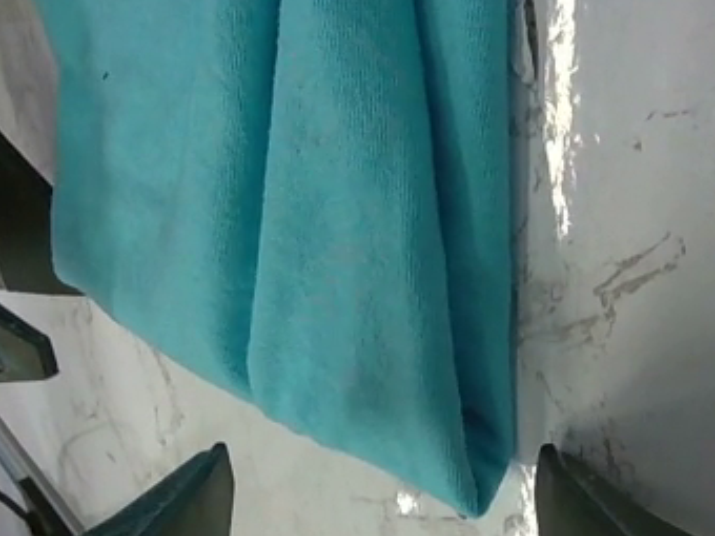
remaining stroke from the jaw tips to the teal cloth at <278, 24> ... 4.6 cm
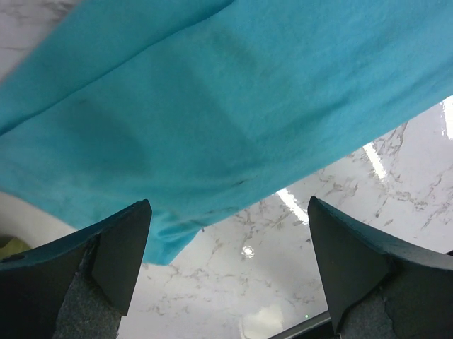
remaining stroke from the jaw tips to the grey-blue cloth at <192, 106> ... 4.7 cm
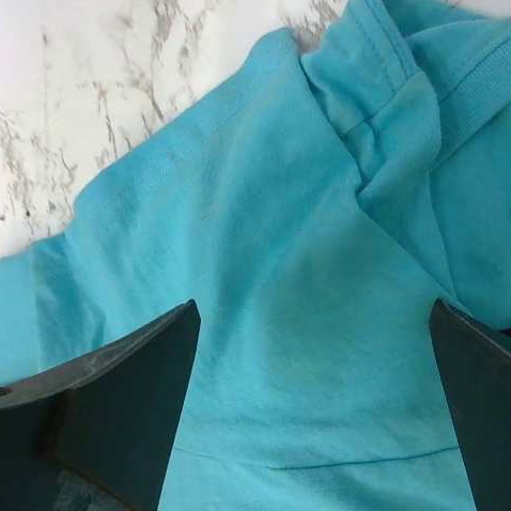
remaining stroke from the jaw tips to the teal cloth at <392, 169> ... 3.2 cm
